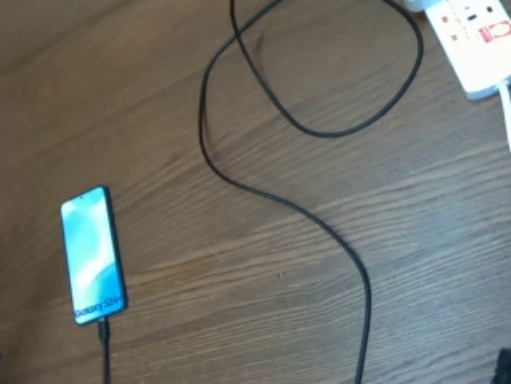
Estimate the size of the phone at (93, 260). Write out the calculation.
Physical size ≈ 15.9 cm
Edge pixels: (84, 193), (102, 319)
Apparent size = √((102 - 84)² + (319 - 193)²) = 127 px
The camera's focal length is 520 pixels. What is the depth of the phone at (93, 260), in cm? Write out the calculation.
Depth = focal length × physical size / apparent size = 520 × 15.9 / 127 = 65.1 cm
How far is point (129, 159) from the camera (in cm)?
66.0
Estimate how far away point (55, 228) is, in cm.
68.2
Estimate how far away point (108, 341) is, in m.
0.604
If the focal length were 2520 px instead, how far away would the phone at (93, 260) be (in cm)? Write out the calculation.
Depth = focal length × physical size / apparent size = 2520 × 15.9 / 127 = 315.5 cm
